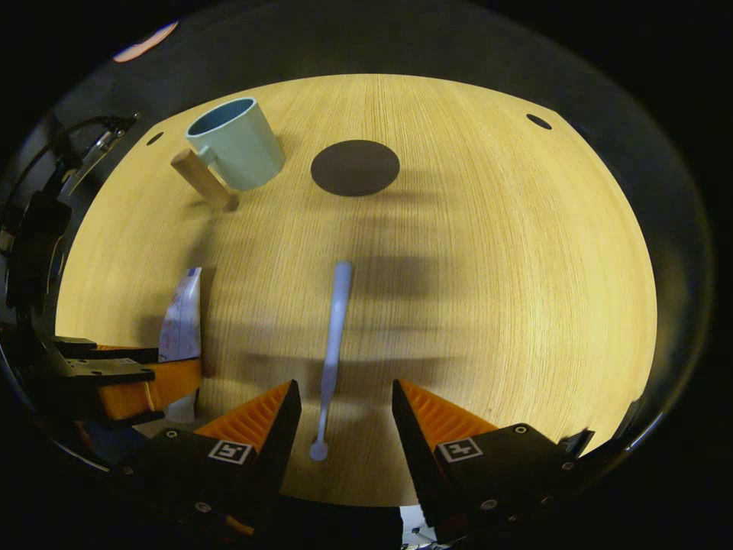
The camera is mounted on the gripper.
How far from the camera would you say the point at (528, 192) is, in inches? 8.1
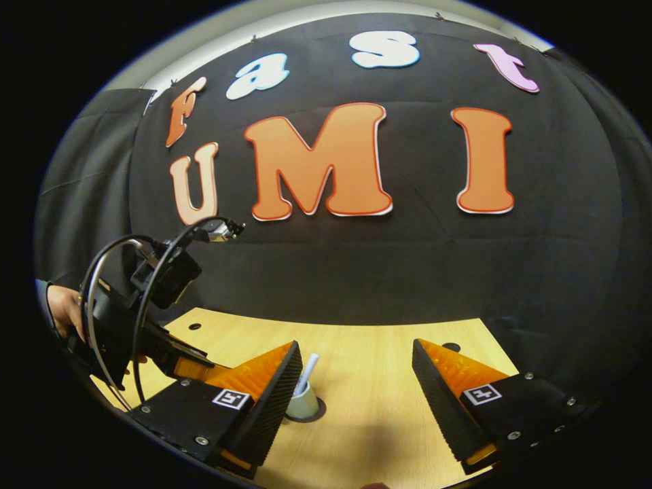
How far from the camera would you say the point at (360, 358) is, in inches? 17.4
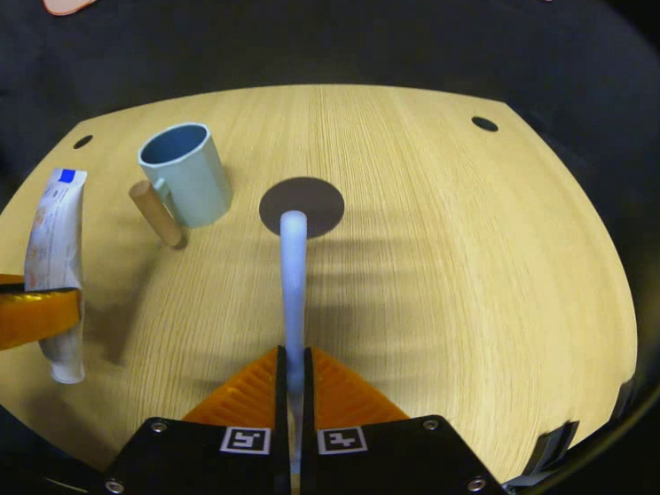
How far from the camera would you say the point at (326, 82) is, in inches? 19.1
